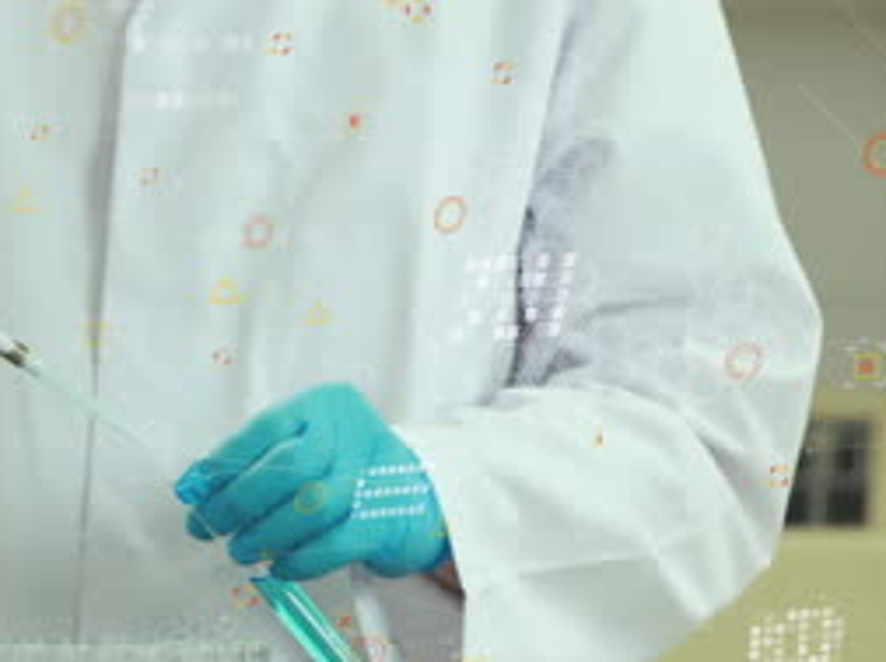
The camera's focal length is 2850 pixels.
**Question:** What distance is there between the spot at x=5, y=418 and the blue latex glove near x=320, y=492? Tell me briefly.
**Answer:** Close to 0.6 ft.

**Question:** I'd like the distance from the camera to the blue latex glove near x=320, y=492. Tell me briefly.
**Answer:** Approximately 4.2 ft.

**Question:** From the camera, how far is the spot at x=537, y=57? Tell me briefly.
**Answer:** 4.5 ft.

